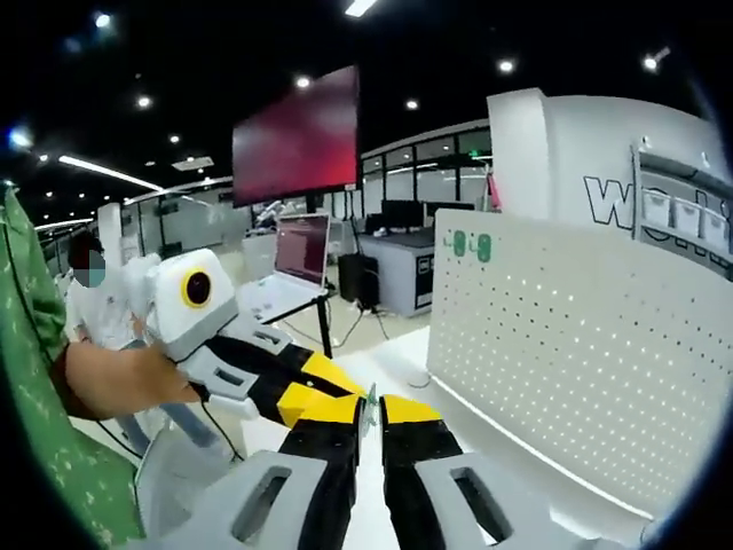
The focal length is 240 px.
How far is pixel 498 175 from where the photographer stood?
2209 mm

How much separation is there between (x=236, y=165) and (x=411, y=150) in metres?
4.275

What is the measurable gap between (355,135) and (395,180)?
15.466 ft

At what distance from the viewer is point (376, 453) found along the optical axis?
0.338 metres

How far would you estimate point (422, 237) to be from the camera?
265.7 centimetres

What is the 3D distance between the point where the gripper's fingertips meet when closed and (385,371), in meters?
0.458

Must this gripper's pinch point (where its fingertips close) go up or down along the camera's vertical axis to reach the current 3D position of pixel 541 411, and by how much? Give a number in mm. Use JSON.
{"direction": "down", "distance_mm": 148}

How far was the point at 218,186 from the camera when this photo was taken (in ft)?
17.100

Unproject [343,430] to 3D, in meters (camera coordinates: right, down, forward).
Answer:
(-0.010, 0.051, 0.073)

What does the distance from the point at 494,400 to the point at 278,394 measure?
39.6cm

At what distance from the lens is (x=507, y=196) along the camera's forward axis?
2.187 meters

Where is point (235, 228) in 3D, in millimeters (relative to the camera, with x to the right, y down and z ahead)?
(-3548, -1443, 5544)

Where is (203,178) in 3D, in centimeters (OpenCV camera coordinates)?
(-444.0, -279.9, 485.3)

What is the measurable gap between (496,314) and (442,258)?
0.478ft

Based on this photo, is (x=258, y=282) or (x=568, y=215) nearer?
(x=258, y=282)

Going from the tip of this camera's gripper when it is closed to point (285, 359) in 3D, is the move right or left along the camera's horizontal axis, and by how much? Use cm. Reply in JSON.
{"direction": "left", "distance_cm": 6.8}

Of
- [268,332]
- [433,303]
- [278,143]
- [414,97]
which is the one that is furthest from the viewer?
[414,97]

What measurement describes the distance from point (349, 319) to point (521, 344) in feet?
7.609

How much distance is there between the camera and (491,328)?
0.358 m

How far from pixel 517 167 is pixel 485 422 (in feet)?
8.372

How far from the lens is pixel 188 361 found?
0.129 m

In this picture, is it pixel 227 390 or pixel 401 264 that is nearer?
pixel 227 390

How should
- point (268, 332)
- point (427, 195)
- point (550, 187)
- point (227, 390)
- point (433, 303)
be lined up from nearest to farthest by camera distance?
point (227, 390), point (268, 332), point (433, 303), point (550, 187), point (427, 195)

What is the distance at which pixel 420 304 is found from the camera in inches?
95.21

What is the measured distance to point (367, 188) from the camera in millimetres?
5430

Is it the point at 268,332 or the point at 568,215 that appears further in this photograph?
the point at 568,215

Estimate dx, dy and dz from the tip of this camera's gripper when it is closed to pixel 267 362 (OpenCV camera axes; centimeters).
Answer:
(-8.2, -0.1, 2.2)
